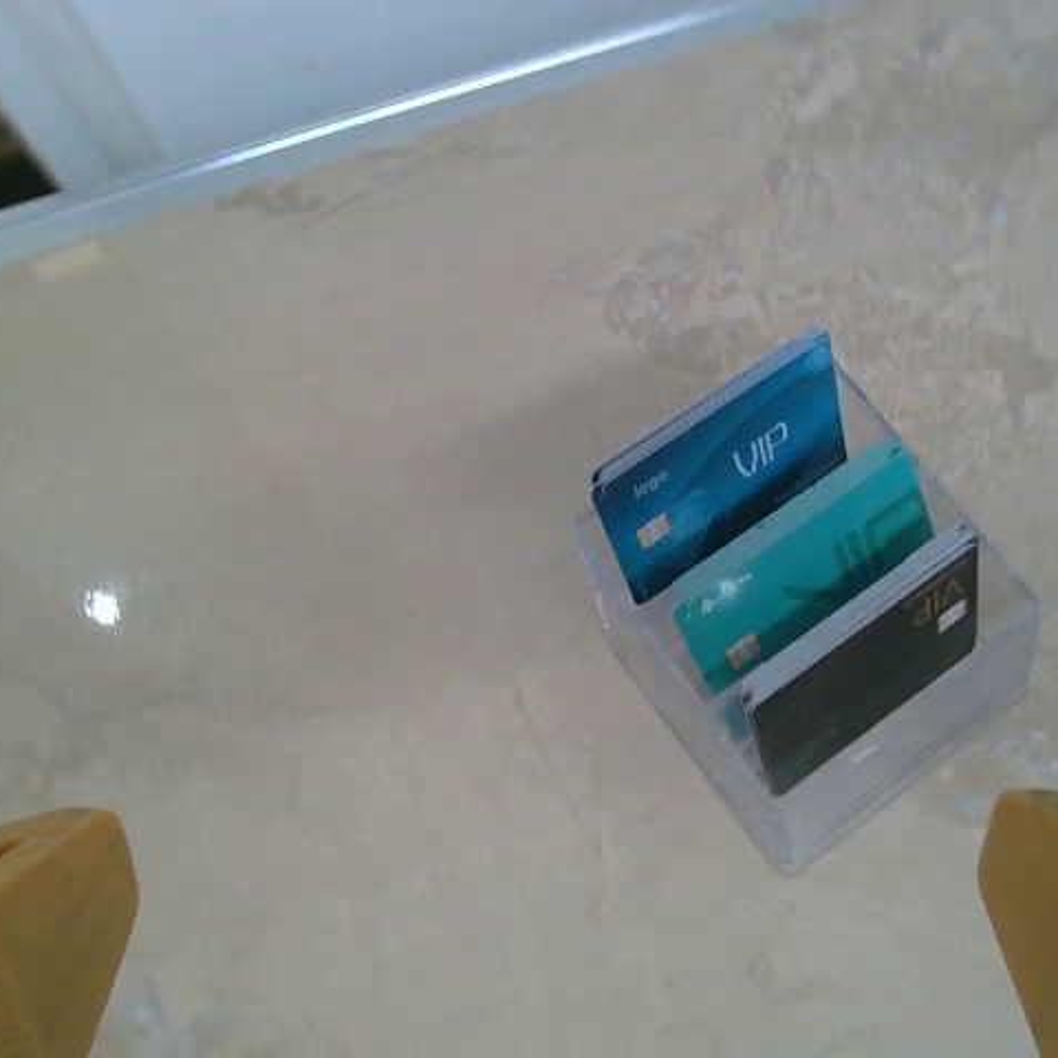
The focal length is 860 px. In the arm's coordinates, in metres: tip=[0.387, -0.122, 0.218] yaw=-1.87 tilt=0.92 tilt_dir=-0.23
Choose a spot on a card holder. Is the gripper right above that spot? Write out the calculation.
Card holder: pixel (796, 825)
Where the gripper would land: (607, 912)
Error right in the picture ~ 0.060 m
Error up in the picture ~ 0.025 m
Picture right, in the arm's axes = (cos(yaw), sin(yaw)) = (cos(-1.87), sin(-1.87)) = (-0.295, -0.956)
Picture up, in the arm's axes = (-sin(yaw), cos(yaw)) = (0.956, -0.295)
Move = error right * picture right + error up * picture up = 0.060 * (-0.295, -0.956) + 0.025 * (0.956, -0.295) = (0.006, -0.065) m
Goal = tip + move = (0.387, -0.122) + (0.006, -0.065) = (0.393, -0.187) m
Length of the move = sqrt(0.006**2 + (-0.065)**2) = 0.065 m
Lined up (within 0.02 m)? 0.065 >= 0.02, so no
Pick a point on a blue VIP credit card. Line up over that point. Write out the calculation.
Blue VIP credit card: pixel (697, 479)
Where the gripper would land: (607, 912)
Error right in the picture ~ 0.033 m
Error up in the picture ~ 0.119 m
Picture right, in the arm's axes = (cos(yaw), sin(yaw)) = (cos(-1.87), sin(-1.87)) = (-0.295, -0.956)
Picture up, in the arm's axes = (-sin(yaw), cos(yaw)) = (0.956, -0.295)
Move = error right * picture right + error up * picture up = 0.033 * (-0.295, -0.956) + 0.119 * (0.956, -0.295) = (0.104, -0.067) m
Goal = tip + move = (0.387, -0.122) + (0.104, -0.067) = (0.491, -0.189) m
Length of the move = sqrt(0.104**2 + (-0.067)**2) = 0.124 m
Lined up before moving (within 0.02 m)? 0.124 >= 0.02, so no
